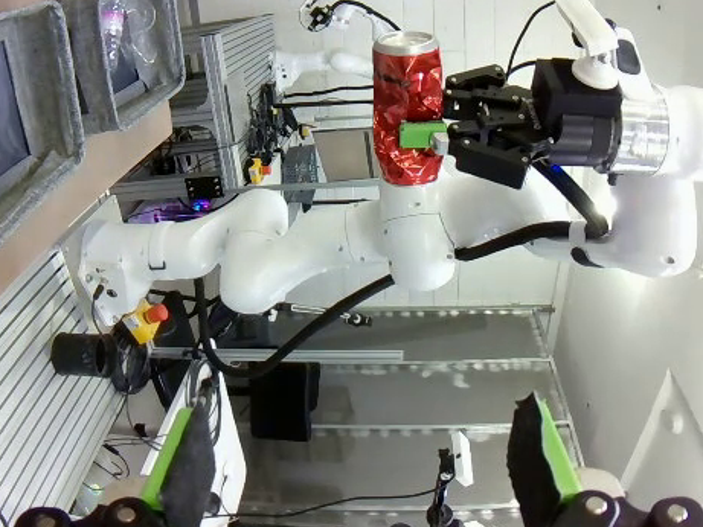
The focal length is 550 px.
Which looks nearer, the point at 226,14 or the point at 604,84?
the point at 604,84

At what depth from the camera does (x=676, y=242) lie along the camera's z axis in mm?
486

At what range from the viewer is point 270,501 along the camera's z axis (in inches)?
122.19

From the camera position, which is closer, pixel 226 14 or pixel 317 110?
pixel 317 110

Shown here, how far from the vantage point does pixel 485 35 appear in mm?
3156

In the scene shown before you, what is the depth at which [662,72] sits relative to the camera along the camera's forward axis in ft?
7.152

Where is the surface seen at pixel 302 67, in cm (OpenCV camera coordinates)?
(-23.7, -97.6, 263.6)

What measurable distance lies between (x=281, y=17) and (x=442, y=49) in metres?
1.039

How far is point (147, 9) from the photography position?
2.910 feet

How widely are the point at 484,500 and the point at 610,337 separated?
119.4 cm

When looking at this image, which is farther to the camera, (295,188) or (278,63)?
(278,63)

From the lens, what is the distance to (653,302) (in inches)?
96.00

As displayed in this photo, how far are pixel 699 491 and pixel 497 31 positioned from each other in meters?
2.747

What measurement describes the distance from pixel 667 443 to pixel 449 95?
243.5 cm

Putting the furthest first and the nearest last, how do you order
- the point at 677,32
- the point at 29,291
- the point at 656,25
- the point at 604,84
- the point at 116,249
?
the point at 656,25
the point at 677,32
the point at 116,249
the point at 29,291
the point at 604,84

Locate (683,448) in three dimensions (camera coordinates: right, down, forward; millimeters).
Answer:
(1483, 812, 2056)

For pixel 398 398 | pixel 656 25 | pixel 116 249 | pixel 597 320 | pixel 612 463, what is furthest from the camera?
pixel 398 398

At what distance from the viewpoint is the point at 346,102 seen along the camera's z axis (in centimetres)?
289.6

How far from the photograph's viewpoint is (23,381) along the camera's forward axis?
31.46 inches

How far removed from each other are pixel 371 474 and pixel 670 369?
1844 mm

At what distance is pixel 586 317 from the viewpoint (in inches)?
132.96

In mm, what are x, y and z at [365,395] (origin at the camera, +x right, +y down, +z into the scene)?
(98, 904, 3730)

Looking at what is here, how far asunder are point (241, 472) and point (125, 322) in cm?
75.7
